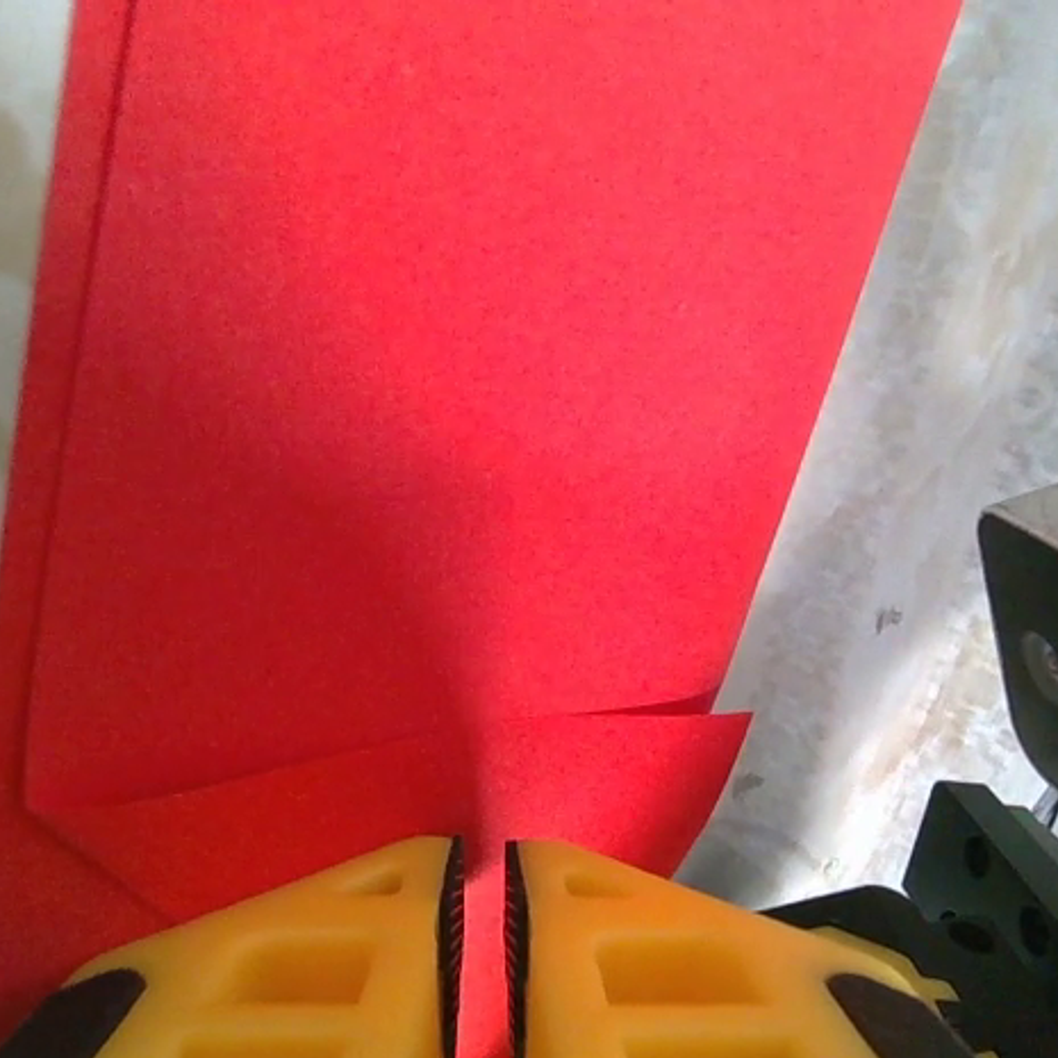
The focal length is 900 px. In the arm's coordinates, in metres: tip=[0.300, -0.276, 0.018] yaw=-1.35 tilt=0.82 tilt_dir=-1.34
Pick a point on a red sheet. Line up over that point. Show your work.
Red sheet: pixel (442, 308)
Where the gripper would land: (464, 866)
Error right in the image ≈ -0.002 m
Error up in the image ≈ 0.059 m
Image right, in the arm's axes = (cos(yaw), sin(yaw)) = (cos(-1.35), sin(-1.35)) = (0.219, -0.976)
Image up, in the arm's axes = (-sin(yaw), cos(yaw)) = (0.976, 0.219)
Move = error right × image right + error up × image up = -0.002 × (0.219, -0.976) + 0.059 × (0.976, 0.219) = (0.057, 0.015) m
Goal = tip + move = (0.300, -0.276) + (0.057, 0.015) = (0.357, -0.261) m
Distance to move = √(0.057² + 0.015²) = 0.059 m
Lined up before the move (within 0.02 m)? 0.059 ≥ 0.02, so no
